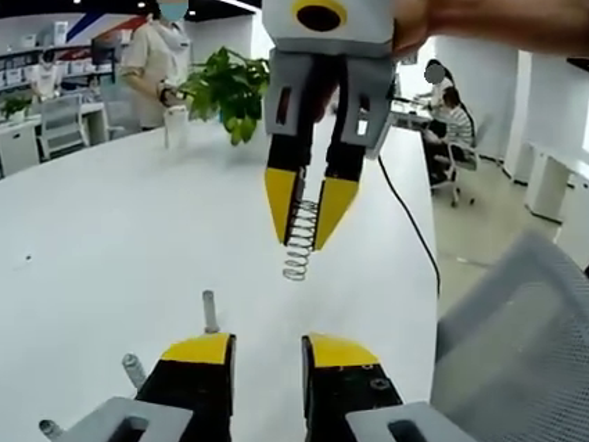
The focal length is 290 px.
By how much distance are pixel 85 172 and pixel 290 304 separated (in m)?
0.738

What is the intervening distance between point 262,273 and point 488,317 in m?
0.300

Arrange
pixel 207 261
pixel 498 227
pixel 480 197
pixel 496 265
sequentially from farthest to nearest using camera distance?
pixel 480 197 > pixel 498 227 > pixel 207 261 > pixel 496 265

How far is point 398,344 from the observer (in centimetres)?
30.0

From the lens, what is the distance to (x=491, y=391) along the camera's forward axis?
0.230m

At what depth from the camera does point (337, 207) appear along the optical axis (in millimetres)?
173

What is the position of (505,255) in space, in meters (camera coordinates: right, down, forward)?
(0.244, 0.044, 0.273)

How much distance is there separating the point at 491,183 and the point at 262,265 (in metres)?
4.215

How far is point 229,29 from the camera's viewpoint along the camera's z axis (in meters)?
5.183

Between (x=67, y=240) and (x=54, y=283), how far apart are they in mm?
122

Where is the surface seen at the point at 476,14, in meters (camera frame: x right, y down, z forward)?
(0.163, -0.173, 0.169)

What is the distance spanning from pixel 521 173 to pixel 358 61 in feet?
15.849

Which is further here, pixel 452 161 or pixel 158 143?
pixel 452 161

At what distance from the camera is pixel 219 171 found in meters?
0.753

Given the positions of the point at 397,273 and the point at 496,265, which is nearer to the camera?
the point at 496,265

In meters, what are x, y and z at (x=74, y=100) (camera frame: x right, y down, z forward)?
(-2.183, -1.175, 2.122)

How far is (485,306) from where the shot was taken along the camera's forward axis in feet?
0.908

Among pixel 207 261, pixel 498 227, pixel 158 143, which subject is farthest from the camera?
pixel 498 227

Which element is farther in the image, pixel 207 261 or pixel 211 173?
pixel 211 173

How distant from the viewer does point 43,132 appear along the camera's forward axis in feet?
6.331

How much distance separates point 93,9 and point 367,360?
257.84 inches

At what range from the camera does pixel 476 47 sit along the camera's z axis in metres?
3.798

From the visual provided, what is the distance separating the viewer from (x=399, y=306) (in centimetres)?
35.6
